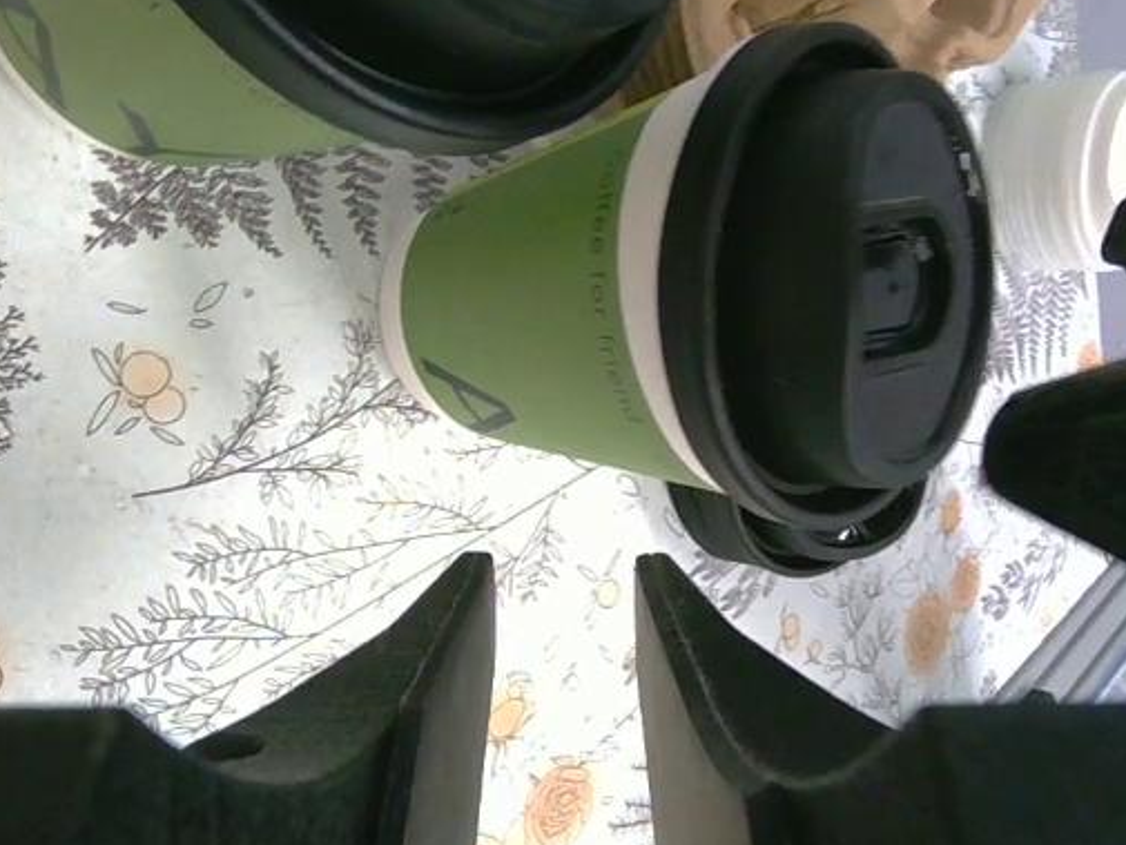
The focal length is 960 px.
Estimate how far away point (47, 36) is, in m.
0.151
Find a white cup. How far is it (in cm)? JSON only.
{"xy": [1080, 143], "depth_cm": 41.8}
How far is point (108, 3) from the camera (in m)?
0.130
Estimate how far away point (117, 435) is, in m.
0.196
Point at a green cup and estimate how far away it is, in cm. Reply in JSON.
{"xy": [226, 25], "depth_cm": 10.2}
